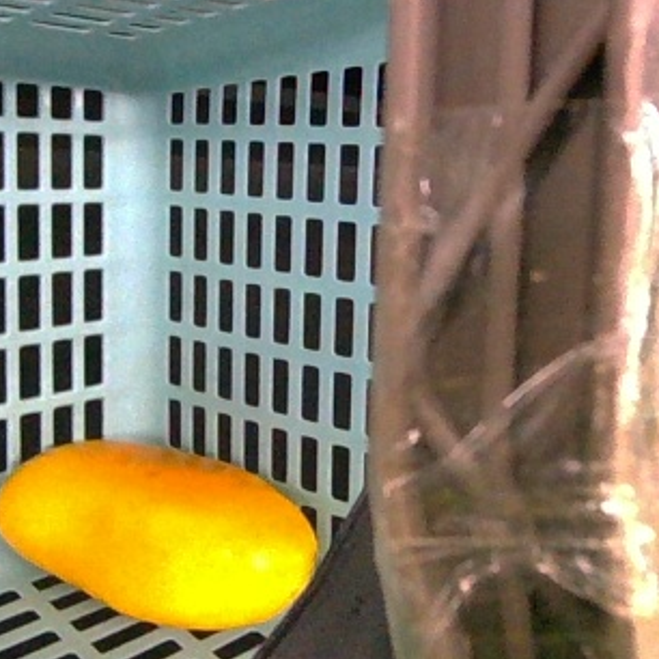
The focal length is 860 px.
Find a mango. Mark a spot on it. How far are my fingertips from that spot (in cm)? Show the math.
Where the fingertips would meet: pixel (477, 421), depth: about 10.2 cm
Mango: pixel (179, 539), depth: about 30.0 cm
Ahead = object depth - fingertip depth = 30.0 - 10.2 = 19.8 cm
Right of the fingertips: about -8.7 cm
Down from the fingertips: about 8.3 cm
Distance = sqrt(ahead^2 + right^2 + down^2) = sqrt(19.8^2 + (-8.7)^2 + 8.3^2) = 23.2 cm
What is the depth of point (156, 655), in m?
0.29
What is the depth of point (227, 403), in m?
0.35
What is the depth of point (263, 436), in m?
0.34
